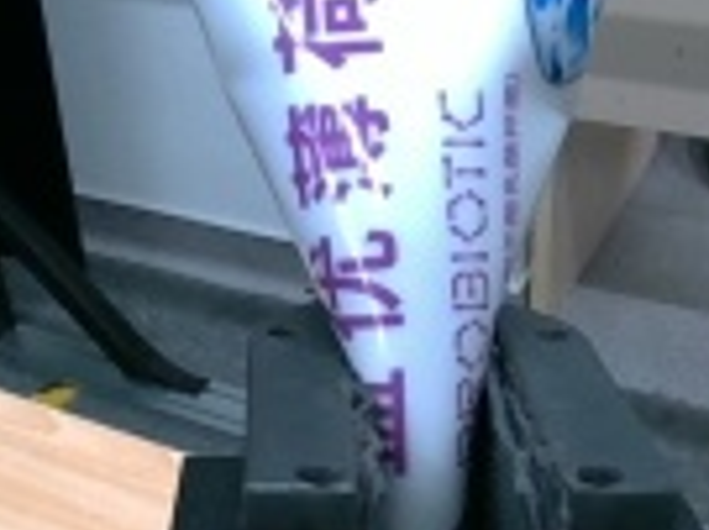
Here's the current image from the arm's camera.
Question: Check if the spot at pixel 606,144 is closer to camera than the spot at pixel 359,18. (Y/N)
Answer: N

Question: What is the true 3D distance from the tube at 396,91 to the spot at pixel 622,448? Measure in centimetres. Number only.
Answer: 3.0

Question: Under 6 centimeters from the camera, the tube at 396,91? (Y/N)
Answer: N

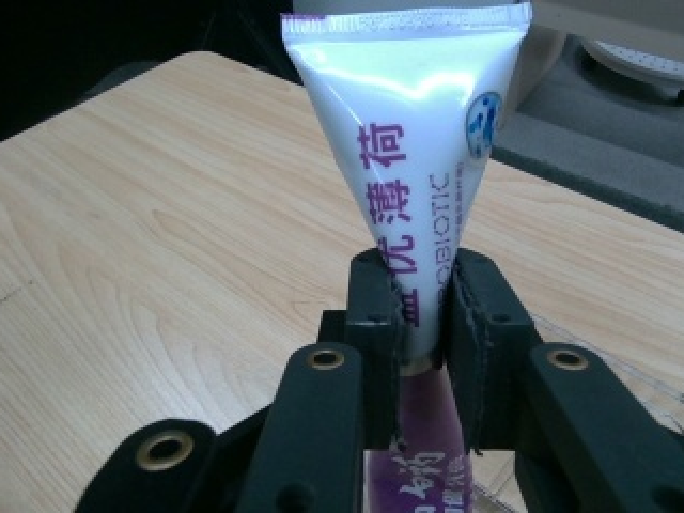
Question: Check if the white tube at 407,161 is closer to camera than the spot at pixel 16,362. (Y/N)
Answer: Y

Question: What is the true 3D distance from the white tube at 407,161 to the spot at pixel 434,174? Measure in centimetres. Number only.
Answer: 0.5

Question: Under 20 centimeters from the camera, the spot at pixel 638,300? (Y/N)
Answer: N

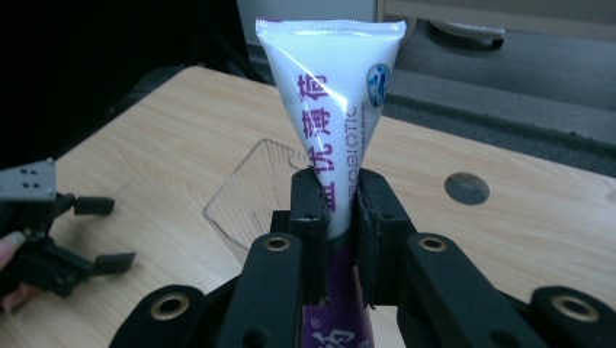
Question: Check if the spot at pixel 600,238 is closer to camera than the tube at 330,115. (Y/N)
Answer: N

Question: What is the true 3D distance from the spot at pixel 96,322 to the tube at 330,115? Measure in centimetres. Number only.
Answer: 35.6

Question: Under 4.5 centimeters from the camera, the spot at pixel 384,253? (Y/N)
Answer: N

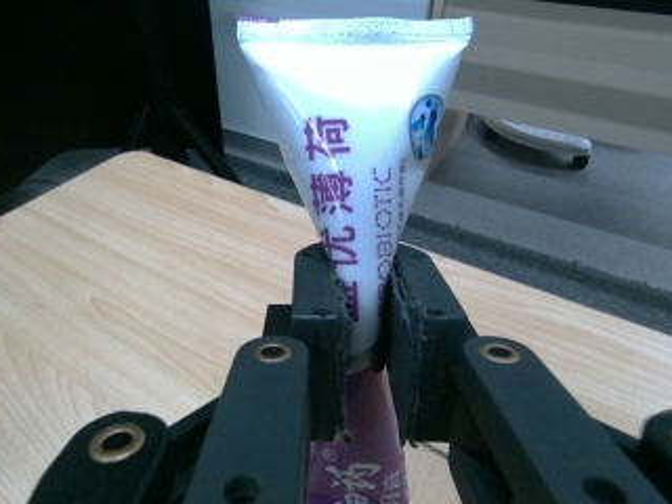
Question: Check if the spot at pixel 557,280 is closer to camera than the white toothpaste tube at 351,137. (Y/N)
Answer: N

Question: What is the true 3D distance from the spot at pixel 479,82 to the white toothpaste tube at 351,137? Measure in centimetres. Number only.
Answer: 124.7

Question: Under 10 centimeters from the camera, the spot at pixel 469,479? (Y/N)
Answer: Y

